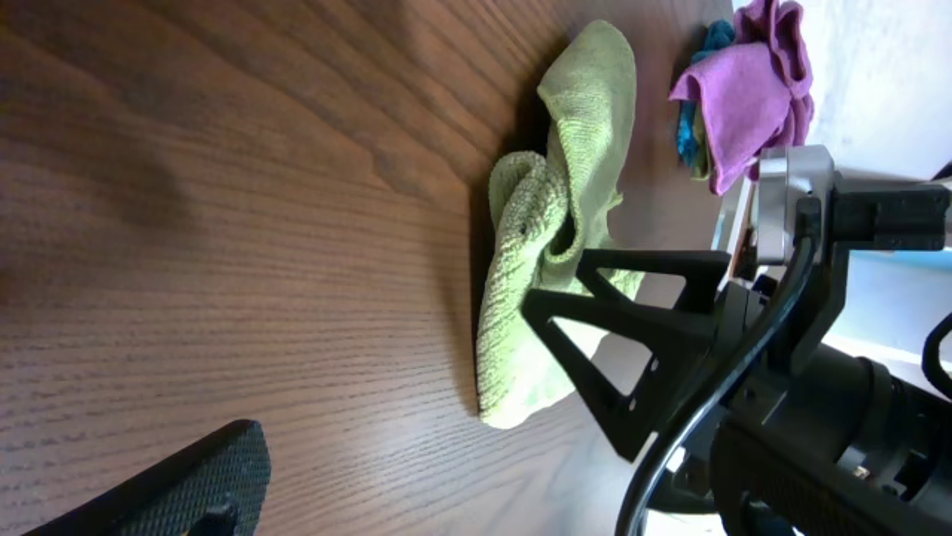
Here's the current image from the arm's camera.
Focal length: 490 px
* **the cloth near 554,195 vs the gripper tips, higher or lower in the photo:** Higher.
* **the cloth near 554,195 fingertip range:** 6.1 in.
